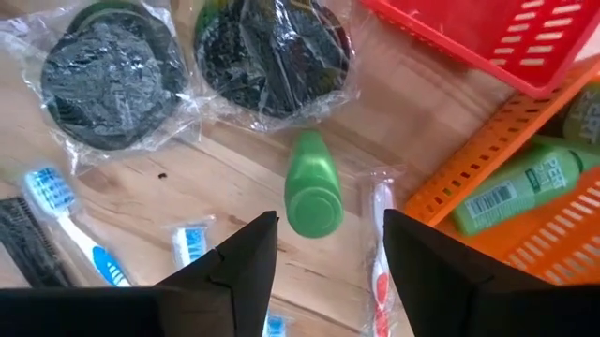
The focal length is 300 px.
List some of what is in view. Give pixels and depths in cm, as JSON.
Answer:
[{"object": "standing green bottle", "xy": [314, 195], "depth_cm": 11.8}]

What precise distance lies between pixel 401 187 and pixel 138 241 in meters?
0.20

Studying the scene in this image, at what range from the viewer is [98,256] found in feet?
0.72

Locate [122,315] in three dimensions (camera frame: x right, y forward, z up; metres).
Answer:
(-0.021, 0.035, -0.017)

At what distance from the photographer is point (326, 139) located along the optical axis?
208 millimetres

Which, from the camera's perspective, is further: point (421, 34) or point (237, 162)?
point (237, 162)

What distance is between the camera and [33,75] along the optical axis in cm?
19.3

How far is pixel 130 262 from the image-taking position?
230 millimetres

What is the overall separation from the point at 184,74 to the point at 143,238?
0.12 m

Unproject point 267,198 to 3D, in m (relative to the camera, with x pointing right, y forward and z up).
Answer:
(-0.027, 0.220, -0.021)

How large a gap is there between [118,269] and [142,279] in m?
0.02

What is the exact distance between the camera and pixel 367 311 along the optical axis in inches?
9.74

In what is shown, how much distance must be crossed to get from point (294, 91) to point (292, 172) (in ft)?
0.23

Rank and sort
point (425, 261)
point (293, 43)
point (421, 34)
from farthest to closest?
point (293, 43), point (421, 34), point (425, 261)

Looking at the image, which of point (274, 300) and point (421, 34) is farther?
point (274, 300)

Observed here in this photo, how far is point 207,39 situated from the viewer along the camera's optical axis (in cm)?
17.9

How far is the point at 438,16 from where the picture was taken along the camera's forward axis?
0.616 ft

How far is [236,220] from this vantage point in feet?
0.73
